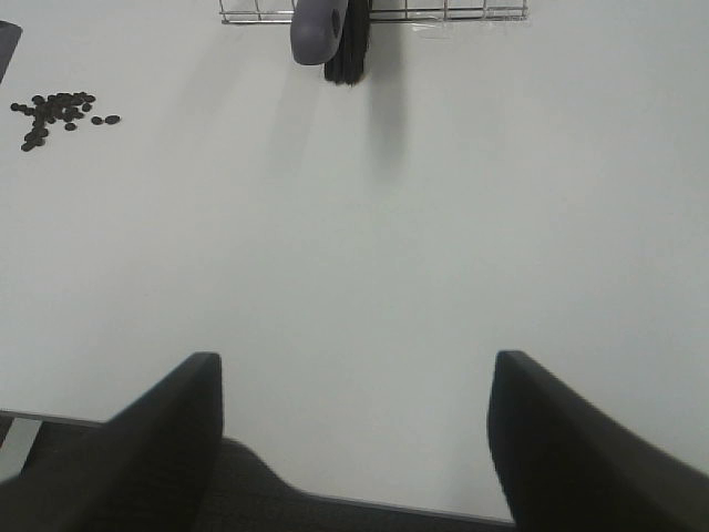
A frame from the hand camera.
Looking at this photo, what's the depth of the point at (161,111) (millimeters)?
It's about 499 millimeters away.

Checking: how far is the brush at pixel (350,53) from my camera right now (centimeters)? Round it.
I'd estimate 49 centimeters.

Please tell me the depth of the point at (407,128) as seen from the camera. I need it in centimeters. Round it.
46 centimeters from the camera.

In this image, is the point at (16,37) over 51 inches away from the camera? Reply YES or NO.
NO.

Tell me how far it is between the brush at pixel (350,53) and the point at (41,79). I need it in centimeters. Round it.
approx 30 centimeters

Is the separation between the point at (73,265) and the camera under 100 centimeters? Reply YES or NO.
YES.

